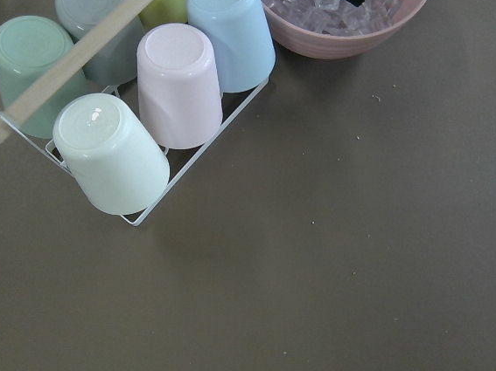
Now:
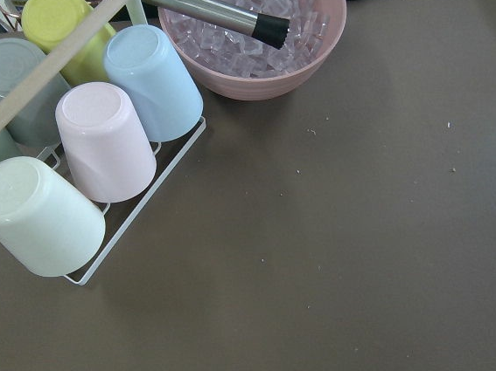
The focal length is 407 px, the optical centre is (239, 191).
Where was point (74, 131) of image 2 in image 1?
[155, 72]
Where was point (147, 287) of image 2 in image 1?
[197, 235]
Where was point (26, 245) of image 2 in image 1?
[100, 182]
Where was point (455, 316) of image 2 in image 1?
out of view
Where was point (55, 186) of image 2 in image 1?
[134, 127]
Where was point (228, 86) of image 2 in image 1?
[302, 41]
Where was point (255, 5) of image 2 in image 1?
out of view
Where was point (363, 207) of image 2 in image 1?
[420, 181]
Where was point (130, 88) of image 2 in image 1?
[211, 34]
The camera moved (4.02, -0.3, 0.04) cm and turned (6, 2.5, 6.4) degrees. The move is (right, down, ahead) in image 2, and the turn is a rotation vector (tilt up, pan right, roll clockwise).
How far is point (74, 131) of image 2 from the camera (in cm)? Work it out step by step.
In image 1: (155, 72)
Lens distortion: small
Without the rotation = (155, 72) rotated by (-6, -2.5, -6.4) degrees = (128, 127)
Disparity in x = 128 − 74 = 54 px
Pixels from centre = 128 − 239 = -111 px
Depth = (focal length × move right − pixels from centre × move ahead) ÷ disparity = (407 × 4.02 − (-111) × 0.04) ÷ 54 = (1636.14 − (-4.44)) ÷ 54 = 1640.58 ÷ 54 = 30.4 cm
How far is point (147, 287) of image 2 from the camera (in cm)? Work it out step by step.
In image 1: (197, 235)
Lens distortion: small
Without the rotation = (197, 235) rotated by (-6, -2.5, -6.4) degrees = (186, 285)
Disparity in x = 186 − 147 = 39 px
Pixels from centre = 186 − 239 = -53 px
Depth = (focal length × move right − pixels from centre × move ahead) ÷ disparity = (407 × 4.02 − (-53) × 0.04) ÷ 39 = (1636.14 − (-2.12)) ÷ 39 = 1638.26 ÷ 39 = 42.0 cm
